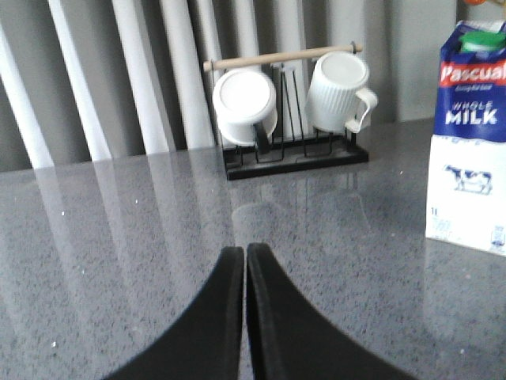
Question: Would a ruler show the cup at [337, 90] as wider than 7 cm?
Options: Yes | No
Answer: Yes

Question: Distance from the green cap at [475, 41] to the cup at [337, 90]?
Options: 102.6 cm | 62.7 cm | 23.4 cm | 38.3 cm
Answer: 23.4 cm

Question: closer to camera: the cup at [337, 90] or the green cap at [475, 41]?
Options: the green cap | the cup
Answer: the green cap

